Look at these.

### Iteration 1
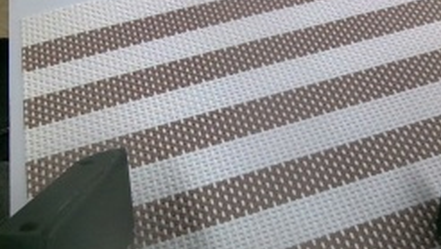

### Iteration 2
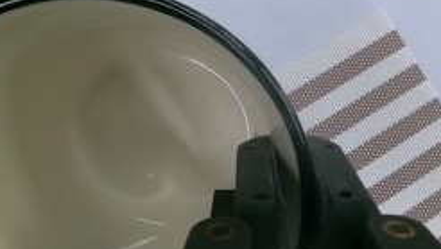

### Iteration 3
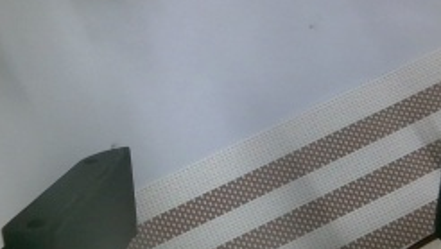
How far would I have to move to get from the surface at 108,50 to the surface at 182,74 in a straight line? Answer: About 3.6 cm.
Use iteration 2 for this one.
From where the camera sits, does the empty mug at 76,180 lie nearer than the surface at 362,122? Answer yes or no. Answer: Yes
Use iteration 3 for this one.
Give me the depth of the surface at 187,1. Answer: That's 19.0 cm.
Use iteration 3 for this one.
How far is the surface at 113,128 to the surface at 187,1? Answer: I'd say 6.9 cm.
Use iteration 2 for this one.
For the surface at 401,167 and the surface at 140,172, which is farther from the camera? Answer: The surface at 401,167 is the farther one.
